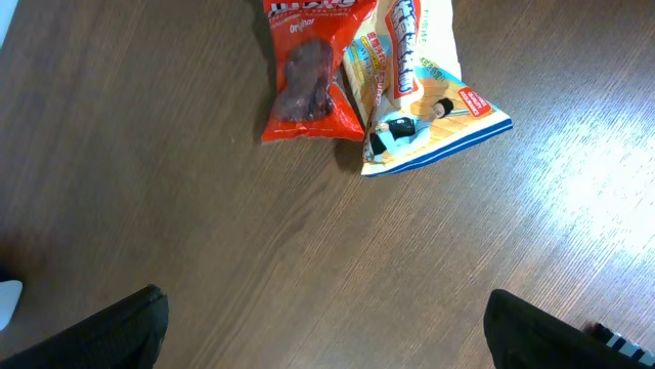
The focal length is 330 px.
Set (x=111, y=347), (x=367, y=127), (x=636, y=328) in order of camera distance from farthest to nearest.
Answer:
1. (x=636, y=328)
2. (x=367, y=127)
3. (x=111, y=347)

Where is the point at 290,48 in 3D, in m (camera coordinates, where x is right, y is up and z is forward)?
(-0.032, 0.127, 0.312)

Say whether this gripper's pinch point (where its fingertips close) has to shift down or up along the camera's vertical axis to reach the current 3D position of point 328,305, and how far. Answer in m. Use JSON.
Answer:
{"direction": "down", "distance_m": 0.105}

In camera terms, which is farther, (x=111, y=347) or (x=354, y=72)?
(x=354, y=72)

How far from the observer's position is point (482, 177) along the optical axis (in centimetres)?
34.3

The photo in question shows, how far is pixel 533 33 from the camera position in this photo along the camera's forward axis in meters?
0.322

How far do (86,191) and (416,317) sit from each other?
42.0 centimetres

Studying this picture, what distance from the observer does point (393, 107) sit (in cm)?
29.6

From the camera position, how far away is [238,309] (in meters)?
0.394

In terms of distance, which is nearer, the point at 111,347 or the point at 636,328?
the point at 111,347

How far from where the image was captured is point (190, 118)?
1.237 ft

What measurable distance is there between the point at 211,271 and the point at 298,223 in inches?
4.79

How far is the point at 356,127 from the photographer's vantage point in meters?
0.296

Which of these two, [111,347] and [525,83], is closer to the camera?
[111,347]

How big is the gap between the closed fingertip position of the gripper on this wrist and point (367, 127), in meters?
0.237

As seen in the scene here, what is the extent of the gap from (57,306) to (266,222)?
308 millimetres

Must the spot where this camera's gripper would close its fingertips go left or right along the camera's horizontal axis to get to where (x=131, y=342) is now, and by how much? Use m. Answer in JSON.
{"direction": "left", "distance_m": 0.046}

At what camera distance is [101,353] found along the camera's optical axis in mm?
69

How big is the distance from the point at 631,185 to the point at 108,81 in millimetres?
574

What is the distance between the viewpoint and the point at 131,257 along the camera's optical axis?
40.6 centimetres

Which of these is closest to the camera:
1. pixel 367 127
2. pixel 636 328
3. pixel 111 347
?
pixel 111 347

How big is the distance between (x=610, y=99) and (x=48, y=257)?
2.182 ft

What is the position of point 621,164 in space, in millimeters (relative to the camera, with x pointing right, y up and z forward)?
(294, 19, 326)

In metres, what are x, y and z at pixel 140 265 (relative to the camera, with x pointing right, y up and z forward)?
(-0.226, -0.101, 0.405)

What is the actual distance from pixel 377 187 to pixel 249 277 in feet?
0.595

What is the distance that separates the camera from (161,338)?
93mm

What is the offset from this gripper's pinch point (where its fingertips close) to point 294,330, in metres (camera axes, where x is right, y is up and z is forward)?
(-0.035, -0.137, 0.293)
